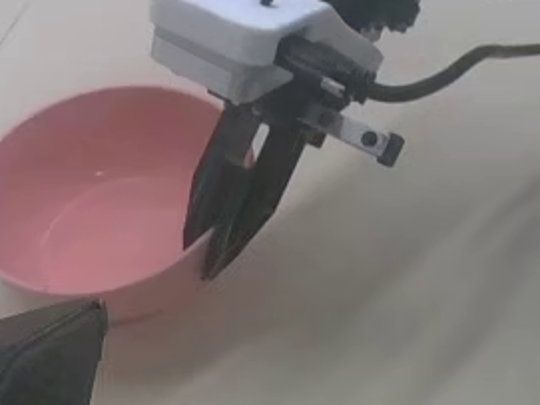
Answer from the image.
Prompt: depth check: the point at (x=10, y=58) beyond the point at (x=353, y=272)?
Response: Yes.

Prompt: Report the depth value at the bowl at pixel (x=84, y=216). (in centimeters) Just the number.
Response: 39.4

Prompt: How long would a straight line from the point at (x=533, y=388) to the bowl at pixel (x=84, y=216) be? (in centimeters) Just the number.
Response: 22.6

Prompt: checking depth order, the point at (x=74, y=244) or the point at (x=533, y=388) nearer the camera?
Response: point at (x=533, y=388)

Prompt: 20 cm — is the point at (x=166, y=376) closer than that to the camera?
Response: No.

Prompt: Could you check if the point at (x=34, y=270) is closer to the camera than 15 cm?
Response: No.

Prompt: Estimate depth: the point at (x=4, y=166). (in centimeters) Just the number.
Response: 37.7

